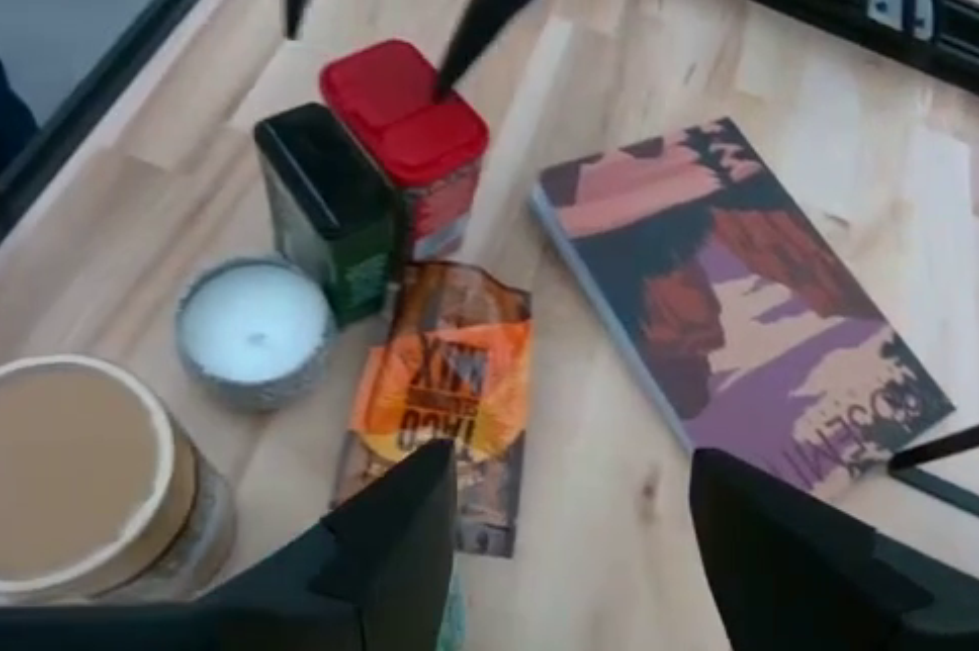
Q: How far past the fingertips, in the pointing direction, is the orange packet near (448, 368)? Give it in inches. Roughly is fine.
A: 7 inches
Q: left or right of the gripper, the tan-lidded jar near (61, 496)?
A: Left
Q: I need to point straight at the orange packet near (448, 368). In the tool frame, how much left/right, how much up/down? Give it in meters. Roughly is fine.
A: Left 0.04 meters, then down 0.05 meters
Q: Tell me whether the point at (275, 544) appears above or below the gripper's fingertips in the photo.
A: Below
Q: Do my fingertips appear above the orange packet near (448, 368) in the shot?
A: No
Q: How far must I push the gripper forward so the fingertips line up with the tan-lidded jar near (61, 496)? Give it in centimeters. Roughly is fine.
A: 4 centimeters
